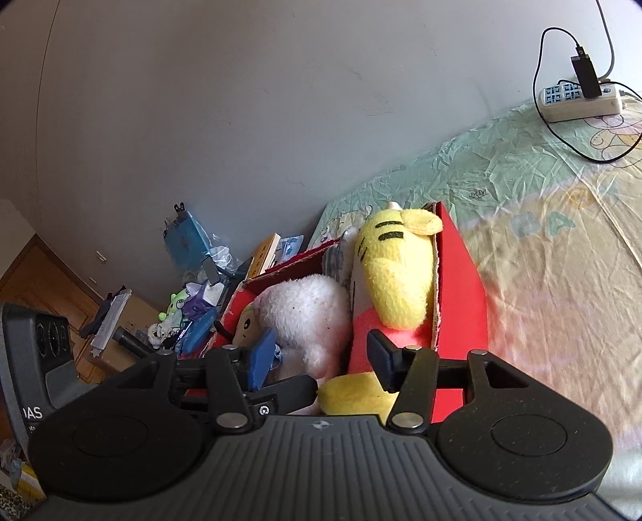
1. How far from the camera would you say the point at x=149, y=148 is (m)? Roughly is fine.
0.80 m, roughly.
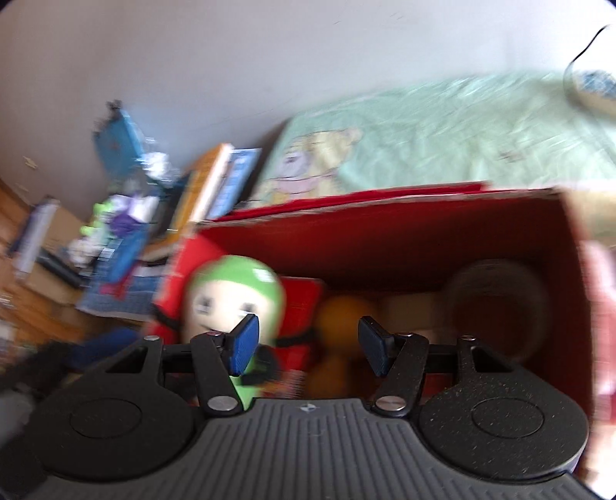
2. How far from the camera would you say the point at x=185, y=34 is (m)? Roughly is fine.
0.41 m, roughly.
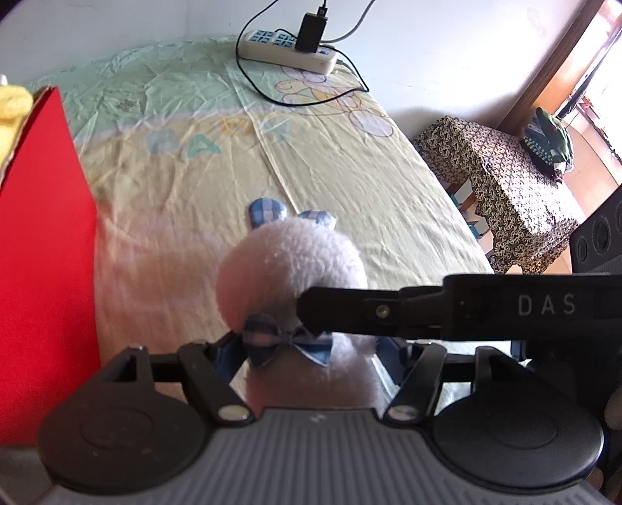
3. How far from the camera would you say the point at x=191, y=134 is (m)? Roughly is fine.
0.27 m, roughly.
